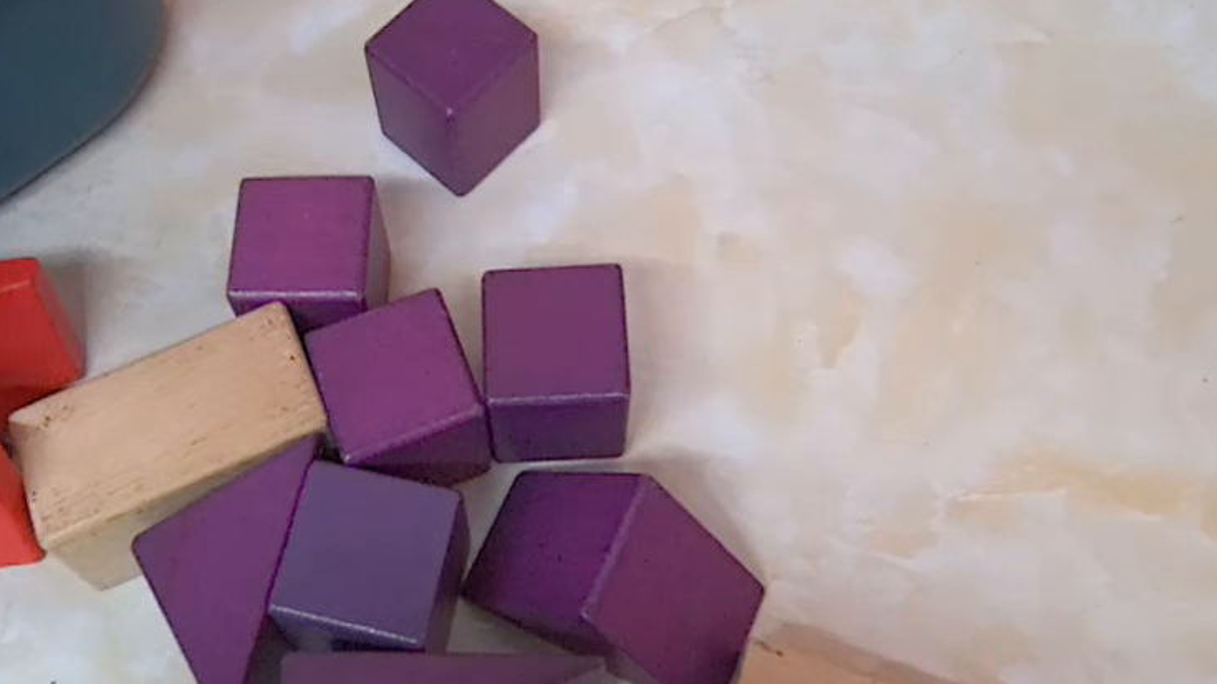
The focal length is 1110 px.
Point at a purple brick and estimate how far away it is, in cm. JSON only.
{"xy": [598, 570], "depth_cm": 20.6}
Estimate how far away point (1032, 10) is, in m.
0.284
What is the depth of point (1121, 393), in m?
0.244
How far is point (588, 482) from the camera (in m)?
0.220
